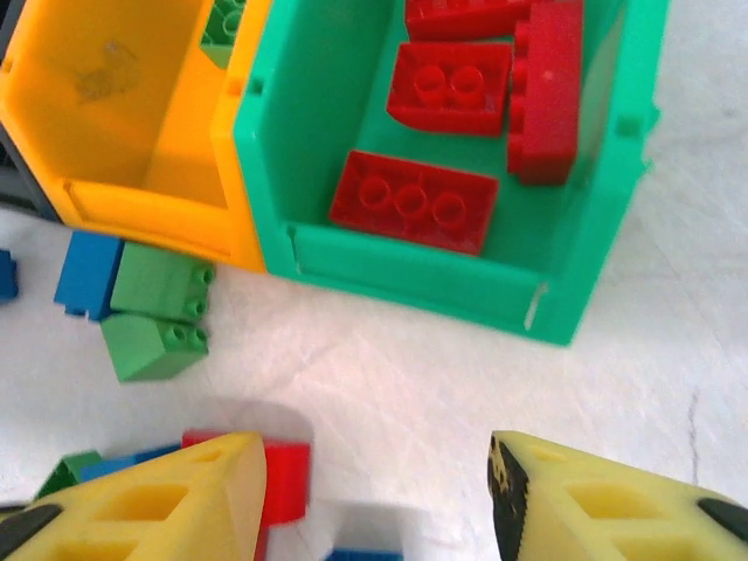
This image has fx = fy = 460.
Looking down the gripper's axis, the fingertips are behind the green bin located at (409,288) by 84 mm.
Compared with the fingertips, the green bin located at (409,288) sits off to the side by 13 mm to the right.
